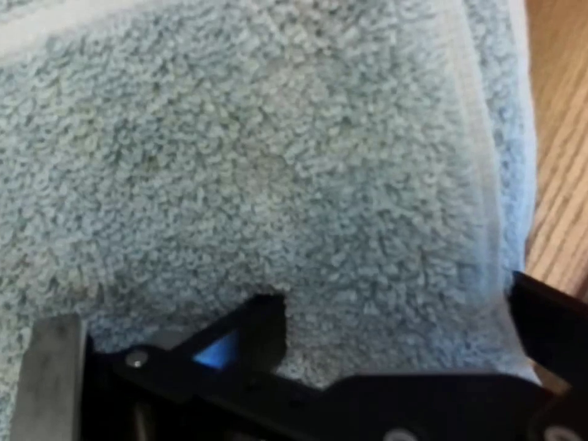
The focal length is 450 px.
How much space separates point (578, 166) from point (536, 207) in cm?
1.7

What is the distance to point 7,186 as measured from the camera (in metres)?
0.12

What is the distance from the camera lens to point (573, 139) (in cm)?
13.5

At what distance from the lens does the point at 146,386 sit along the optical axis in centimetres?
8.7

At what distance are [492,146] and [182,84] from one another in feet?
0.28

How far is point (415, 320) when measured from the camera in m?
0.13

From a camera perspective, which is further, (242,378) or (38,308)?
(38,308)

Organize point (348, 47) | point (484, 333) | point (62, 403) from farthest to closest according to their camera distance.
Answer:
point (484, 333)
point (348, 47)
point (62, 403)

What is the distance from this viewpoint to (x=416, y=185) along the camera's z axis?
0.406ft

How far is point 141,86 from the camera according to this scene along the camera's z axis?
0.388ft

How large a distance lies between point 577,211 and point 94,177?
0.15 m

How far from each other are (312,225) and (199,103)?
4.5 centimetres

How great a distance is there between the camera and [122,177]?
124mm

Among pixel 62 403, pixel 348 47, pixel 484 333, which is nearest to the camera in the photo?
pixel 62 403

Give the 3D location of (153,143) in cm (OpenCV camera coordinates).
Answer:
(-3.8, -2.1, 12.2)

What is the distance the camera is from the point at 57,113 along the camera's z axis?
0.389ft

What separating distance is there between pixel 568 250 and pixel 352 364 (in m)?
0.08

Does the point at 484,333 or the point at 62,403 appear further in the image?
the point at 484,333

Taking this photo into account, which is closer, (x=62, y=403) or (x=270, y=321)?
(x=62, y=403)

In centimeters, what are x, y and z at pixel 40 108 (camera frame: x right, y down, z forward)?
(-6.6, -2.9, 11.8)

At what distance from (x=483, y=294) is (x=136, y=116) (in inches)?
4.34

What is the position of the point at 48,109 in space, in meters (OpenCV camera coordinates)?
(-0.064, -0.029, 0.118)

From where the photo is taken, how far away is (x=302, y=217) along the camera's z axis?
5.03 inches
